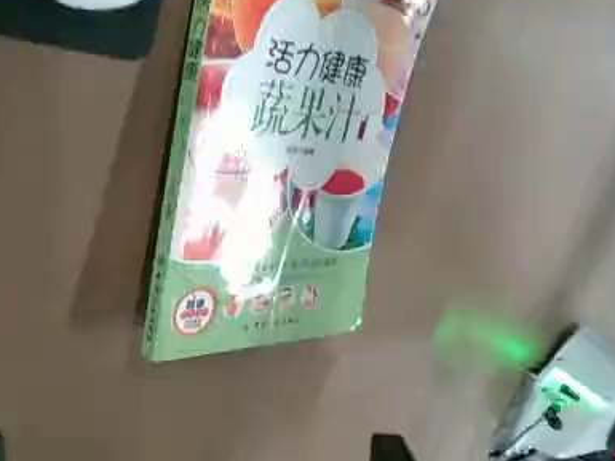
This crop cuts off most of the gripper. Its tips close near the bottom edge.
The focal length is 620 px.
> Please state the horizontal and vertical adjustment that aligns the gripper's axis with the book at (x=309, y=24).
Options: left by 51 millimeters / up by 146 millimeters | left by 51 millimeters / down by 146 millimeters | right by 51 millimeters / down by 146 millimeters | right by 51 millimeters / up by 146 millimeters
right by 51 millimeters / up by 146 millimeters
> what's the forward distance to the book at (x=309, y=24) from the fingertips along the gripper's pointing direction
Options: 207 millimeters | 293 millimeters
207 millimeters
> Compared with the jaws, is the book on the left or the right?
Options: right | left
right
